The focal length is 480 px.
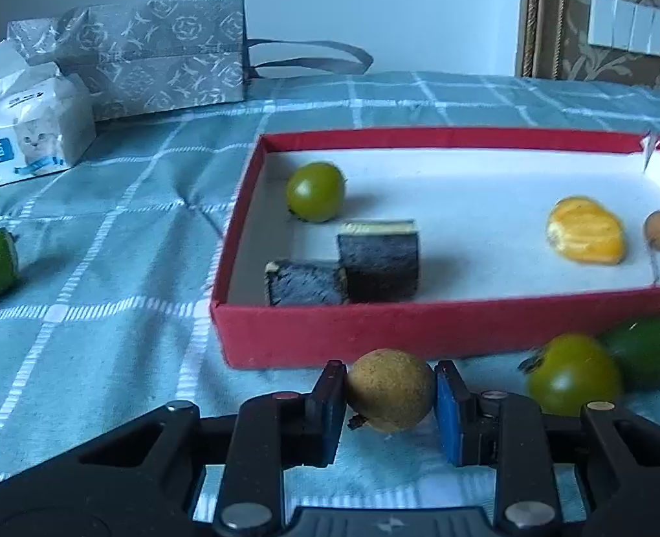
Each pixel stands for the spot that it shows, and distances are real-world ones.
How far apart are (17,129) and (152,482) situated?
1.347 feet

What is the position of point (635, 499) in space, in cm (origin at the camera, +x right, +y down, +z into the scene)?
(4.3, 3.5, 5.5)

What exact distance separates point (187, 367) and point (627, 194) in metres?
0.314

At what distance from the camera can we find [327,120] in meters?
0.452

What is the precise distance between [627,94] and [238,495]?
2.411 ft

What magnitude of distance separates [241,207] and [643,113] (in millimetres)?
538

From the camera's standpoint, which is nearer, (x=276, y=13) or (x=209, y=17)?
(x=209, y=17)

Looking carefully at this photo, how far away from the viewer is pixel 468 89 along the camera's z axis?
550 millimetres

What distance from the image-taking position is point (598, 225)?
0.776 feet

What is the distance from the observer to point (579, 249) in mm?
237

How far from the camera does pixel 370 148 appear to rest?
13.19 inches

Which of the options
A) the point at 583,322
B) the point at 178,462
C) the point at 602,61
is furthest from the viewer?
the point at 602,61

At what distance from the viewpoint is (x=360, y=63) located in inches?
24.85

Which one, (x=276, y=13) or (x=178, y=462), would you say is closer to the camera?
(x=178, y=462)

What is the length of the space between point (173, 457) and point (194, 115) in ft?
1.504

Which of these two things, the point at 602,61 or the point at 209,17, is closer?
the point at 209,17

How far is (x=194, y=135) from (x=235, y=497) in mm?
413

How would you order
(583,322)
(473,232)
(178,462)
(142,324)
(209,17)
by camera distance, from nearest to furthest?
(178,462) → (583,322) → (142,324) → (473,232) → (209,17)

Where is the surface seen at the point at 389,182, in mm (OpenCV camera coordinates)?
(40, -58, 322)

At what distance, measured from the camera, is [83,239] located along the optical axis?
0.288 metres

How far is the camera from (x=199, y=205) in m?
0.319

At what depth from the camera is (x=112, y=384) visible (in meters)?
0.188

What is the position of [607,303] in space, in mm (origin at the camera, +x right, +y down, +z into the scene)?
(112, 15, 173)
